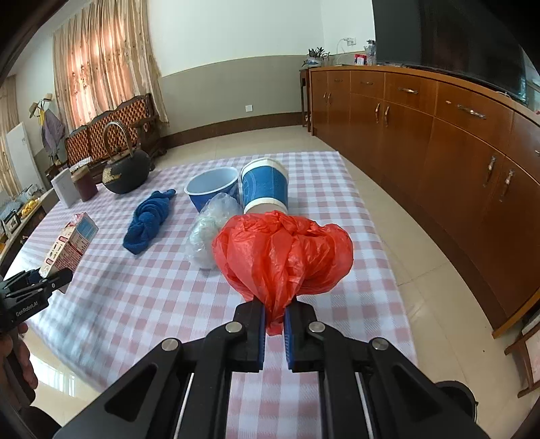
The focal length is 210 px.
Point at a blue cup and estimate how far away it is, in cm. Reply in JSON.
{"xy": [264, 186], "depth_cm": 24.2}
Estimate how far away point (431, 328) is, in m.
0.505
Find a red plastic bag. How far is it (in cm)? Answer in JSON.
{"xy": [283, 249], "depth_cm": 10.2}
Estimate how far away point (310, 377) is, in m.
0.132
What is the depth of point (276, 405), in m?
0.116
